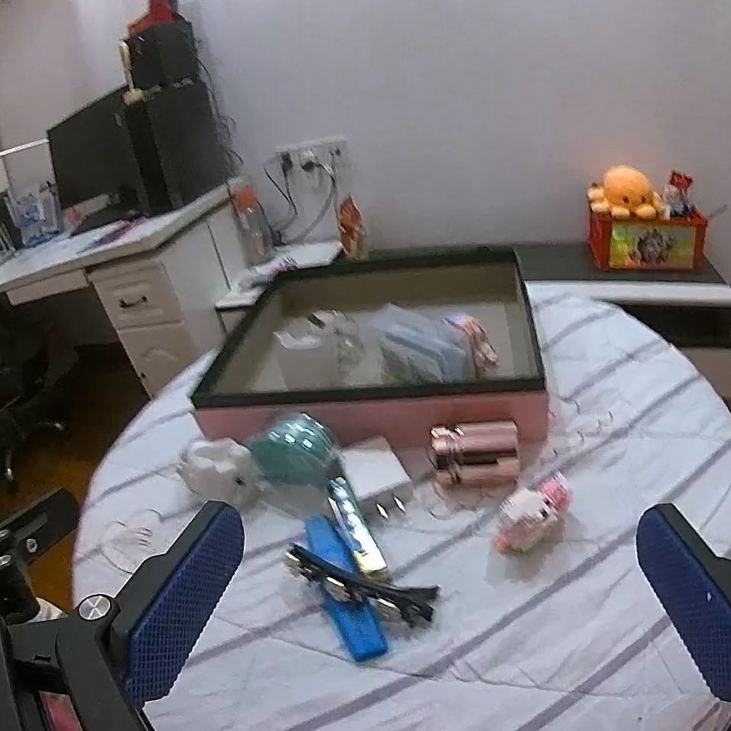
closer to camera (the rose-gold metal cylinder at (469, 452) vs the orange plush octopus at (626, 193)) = the rose-gold metal cylinder
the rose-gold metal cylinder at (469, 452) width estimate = 0.040 m
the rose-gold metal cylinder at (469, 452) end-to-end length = 0.056 m
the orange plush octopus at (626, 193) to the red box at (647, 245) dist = 0.155 m
